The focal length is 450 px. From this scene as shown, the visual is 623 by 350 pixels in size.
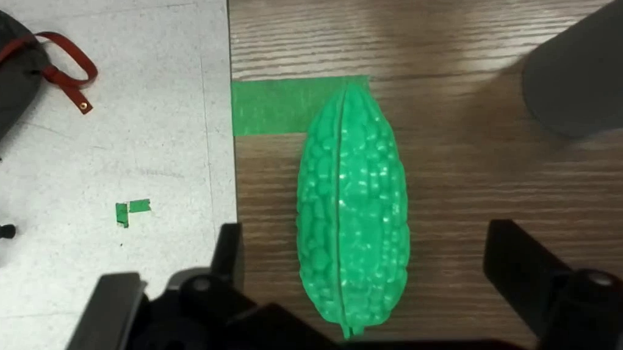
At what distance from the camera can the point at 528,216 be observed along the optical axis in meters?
0.203

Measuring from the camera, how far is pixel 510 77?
0.673ft

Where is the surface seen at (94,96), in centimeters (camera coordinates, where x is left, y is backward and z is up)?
(45.5, -92.4, 16.5)

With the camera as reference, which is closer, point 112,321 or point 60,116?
point 112,321

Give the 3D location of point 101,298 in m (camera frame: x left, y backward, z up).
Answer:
(0.050, -0.103, -0.029)

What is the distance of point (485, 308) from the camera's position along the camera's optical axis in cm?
20.2

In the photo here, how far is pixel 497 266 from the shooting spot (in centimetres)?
15.6

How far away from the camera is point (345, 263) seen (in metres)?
0.143

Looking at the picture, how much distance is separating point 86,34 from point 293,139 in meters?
0.908

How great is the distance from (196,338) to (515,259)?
10.1 centimetres

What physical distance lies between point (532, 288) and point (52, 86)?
1025mm

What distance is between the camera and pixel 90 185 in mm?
916

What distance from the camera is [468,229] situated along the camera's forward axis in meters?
0.203

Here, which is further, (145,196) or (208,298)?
(145,196)

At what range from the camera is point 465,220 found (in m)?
0.203

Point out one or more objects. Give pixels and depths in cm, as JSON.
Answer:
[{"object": "tabletop", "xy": [445, 178], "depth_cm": 20.4}]

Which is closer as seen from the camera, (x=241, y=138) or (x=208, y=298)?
(x=208, y=298)
